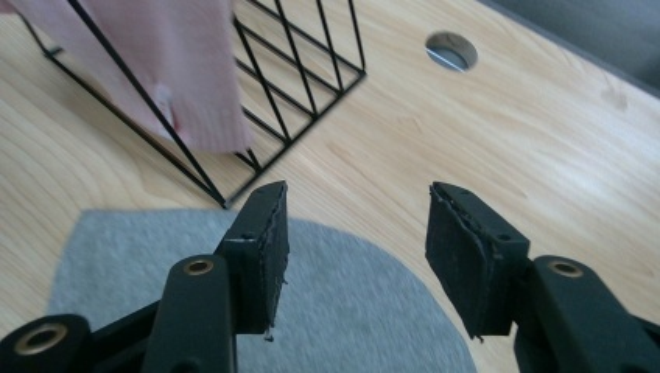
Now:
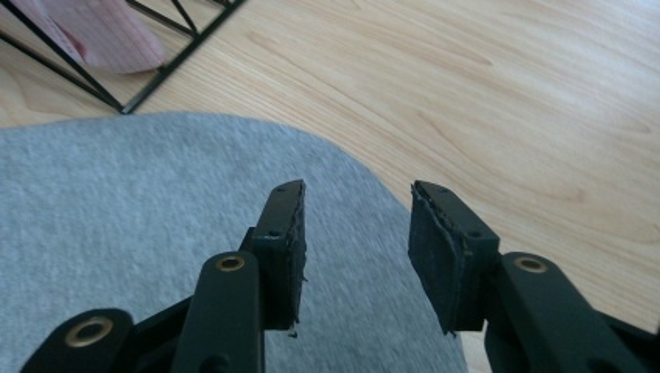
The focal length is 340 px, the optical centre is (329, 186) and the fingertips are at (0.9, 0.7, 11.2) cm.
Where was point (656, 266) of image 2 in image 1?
out of view
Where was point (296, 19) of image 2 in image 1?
[369, 135]
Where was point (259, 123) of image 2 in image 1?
[339, 234]
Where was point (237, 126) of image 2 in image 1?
[321, 235]
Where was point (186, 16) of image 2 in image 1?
[282, 123]
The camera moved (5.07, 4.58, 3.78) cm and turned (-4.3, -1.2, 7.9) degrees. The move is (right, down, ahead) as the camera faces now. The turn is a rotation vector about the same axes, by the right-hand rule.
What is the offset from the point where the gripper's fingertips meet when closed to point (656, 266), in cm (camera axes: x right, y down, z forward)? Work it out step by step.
Match in image 1: out of view, so can't triangulate
Depth ≈ 16.8 cm
Right of the camera = (x - centre x) × depth / focal length = (656 - 329) × 16.8 / 340 = 16.2 cm
Down from the camera = (y - centre y) × depth / focal length = (266 - 186) × 16.8 / 340 = 4.0 cm
Offset = (right, down, depth) - fingertips = (16.2, 4.0, 16.8) - (0.9, 0.7, 11.2) = (15.3, 3.3, 5.6) cm
Would closing now pinch that exact spot? no
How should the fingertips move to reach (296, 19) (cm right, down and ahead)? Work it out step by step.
Match in image 1: (369, 135)
Lens distortion: small
With the camera's turn undone = (369, 135) rotated by (4.3, 1.2, -7.9) degrees = (368, 103)
Disparity in y = 103 - 19 = 84 px
Pixels from centre = 103 - 186 = -83 px
Depth = (focal length × move down - pixels from centre × move ahead) / disparity = (340 × 4.58 - (-83) × 3.78) / 84 = (1557.2 - (-313.74)) / 84 = 1870.94 / 84 = 22.3 cm
Right of the camera ≈ -2.2 cm
Down from the camera ≈ -11.1 cm
Offset = (right, down, depth) - fingertips = (-2.2, -11.1, 22.3) - (0.9, 0.7, 11.2) = (-3.1, -11.8, 11.1) cm
Would closing now pinch that exact spot? no
